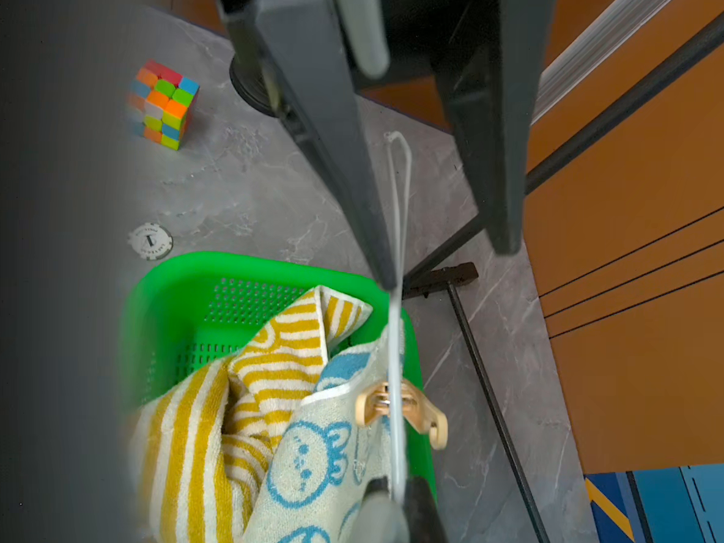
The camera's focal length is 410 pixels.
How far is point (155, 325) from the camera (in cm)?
33.9
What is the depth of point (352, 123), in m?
0.110
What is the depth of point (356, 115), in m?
0.110
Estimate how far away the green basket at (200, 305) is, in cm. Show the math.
Physical size ≈ 20.7 cm
Edges: (121, 341), (357, 275)
Apparent size = √((357 − 121)² + (341 − 275)²) = 245 px
Distance = focal length × physical size ÷ apparent size = 410 × 20.7 ÷ 245 = 34.6 cm
